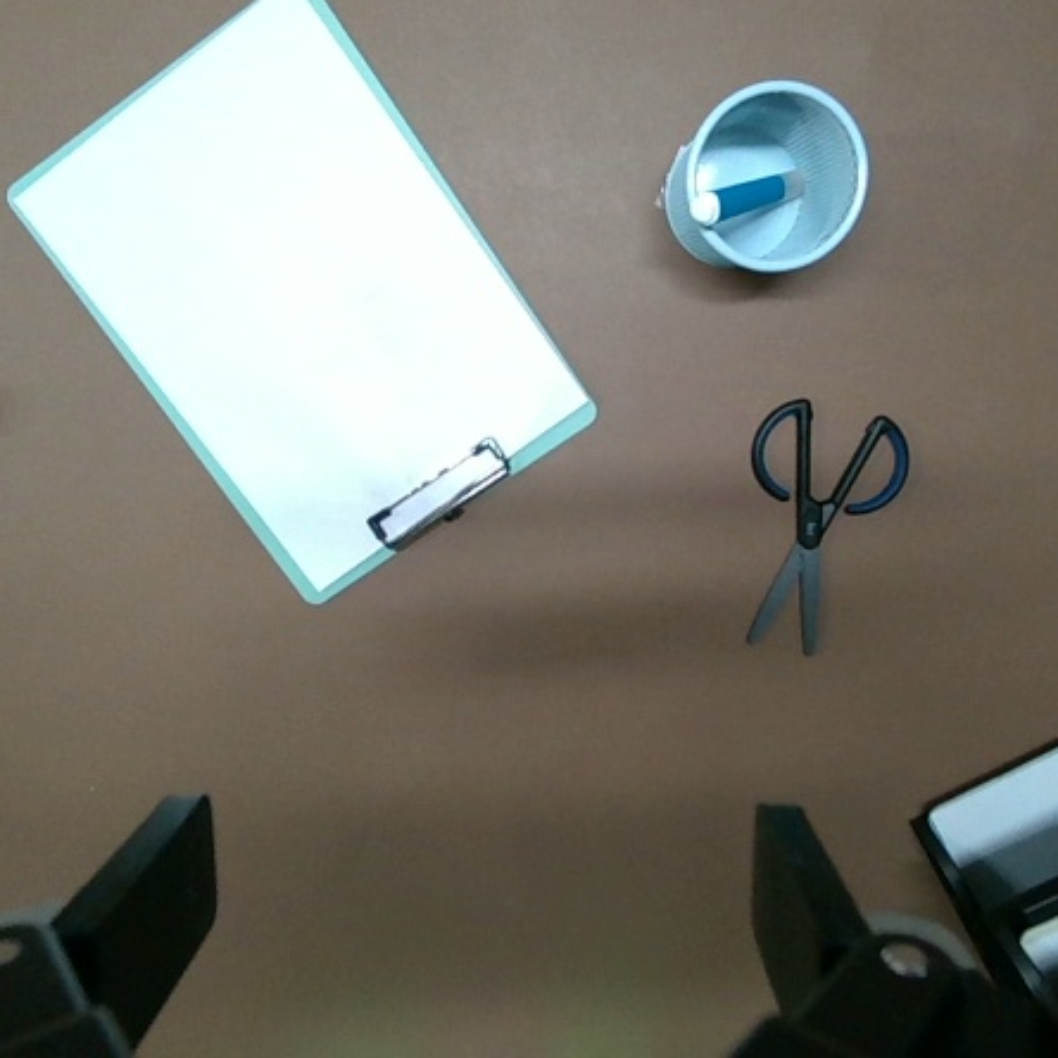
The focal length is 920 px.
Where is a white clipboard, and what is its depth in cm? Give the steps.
Location: (253, 224)
Endpoints: (153, 80), (448, 515)
Span in the image = √((448 - 153)² + (515 - 80)²) = 526 px
True span ≈ 30.8 cm
Distance from the camera = focal length · true span / span in the image = 920 · 30.8 / 526 = 53.9 cm
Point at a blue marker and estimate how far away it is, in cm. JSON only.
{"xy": [750, 196], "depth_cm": 49.7}
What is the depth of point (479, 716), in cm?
60.3
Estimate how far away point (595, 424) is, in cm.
56.9
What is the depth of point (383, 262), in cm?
55.0
